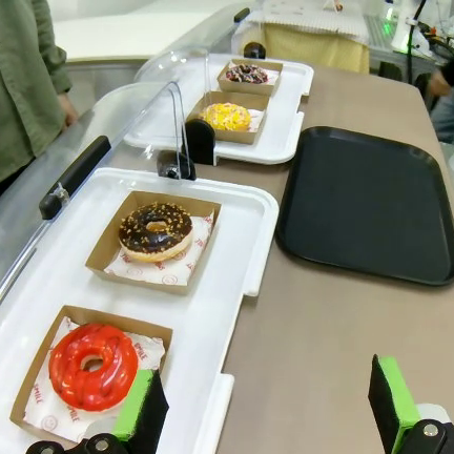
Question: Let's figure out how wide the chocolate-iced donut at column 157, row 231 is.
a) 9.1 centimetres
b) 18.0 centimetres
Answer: a

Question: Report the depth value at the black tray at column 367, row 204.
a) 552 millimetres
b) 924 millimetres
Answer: a

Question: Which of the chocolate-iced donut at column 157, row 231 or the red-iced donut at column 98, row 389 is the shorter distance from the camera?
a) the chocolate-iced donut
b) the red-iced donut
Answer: b

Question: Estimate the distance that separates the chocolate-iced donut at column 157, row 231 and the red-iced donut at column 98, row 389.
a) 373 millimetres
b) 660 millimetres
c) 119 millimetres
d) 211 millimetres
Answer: d

